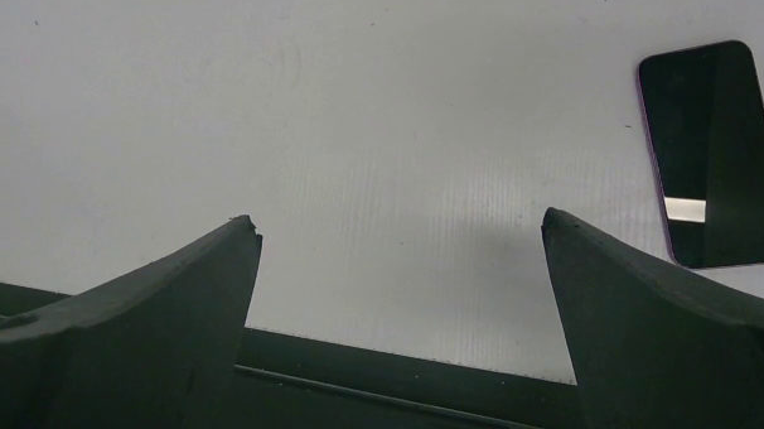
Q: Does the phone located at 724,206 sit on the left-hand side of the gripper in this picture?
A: No.
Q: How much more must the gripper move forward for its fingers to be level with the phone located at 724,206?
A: Close to 10 cm.
